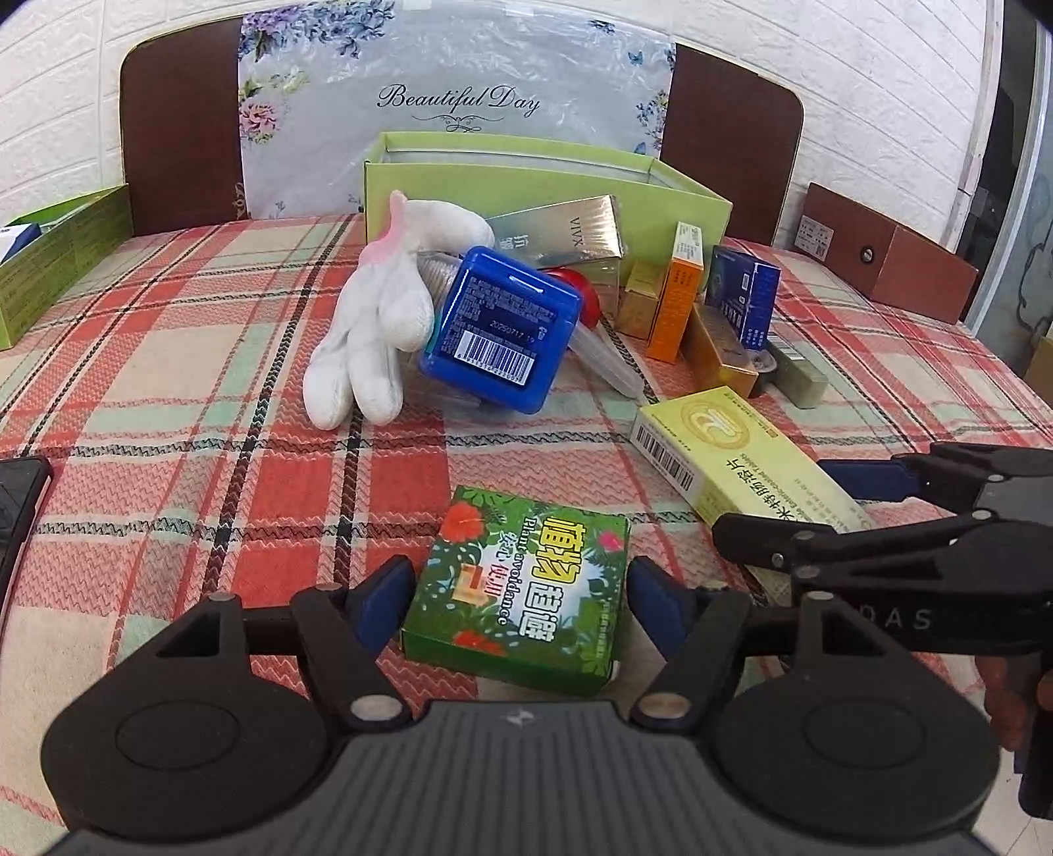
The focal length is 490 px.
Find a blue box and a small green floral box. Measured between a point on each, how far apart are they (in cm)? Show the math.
Blue box: at (504, 330), depth ≈ 19.2 cm
Small green floral box: at (520, 587), depth ≈ 13.7 cm
Offset across the image ≈ 8.7 cm
Depth offset = 19.2 - 13.7 = 5.5 cm
Distance = √(offset across the image² + depth offset²) = √(8.7² + 5.5²) = 10.3 cm
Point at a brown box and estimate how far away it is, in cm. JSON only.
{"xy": [882, 254], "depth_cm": 45.1}
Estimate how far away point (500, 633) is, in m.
0.125
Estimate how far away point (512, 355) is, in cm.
19.5
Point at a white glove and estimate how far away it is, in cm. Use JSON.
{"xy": [382, 317], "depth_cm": 19.3}
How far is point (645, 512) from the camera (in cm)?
19.6
